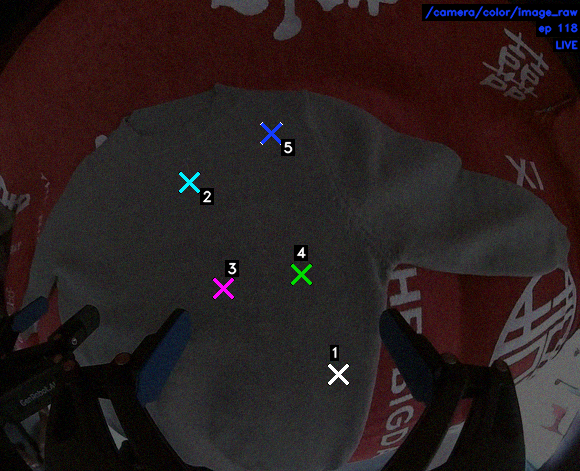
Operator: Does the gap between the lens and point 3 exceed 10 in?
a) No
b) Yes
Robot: a
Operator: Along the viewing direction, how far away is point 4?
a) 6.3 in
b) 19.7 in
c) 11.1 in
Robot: a
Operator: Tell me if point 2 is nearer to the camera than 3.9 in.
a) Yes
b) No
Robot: b
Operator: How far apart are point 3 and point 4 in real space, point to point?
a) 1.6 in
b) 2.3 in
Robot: b
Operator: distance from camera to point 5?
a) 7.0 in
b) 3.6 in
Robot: a
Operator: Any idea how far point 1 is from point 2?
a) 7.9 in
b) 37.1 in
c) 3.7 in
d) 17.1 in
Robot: a
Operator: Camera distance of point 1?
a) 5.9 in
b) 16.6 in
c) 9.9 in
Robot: a
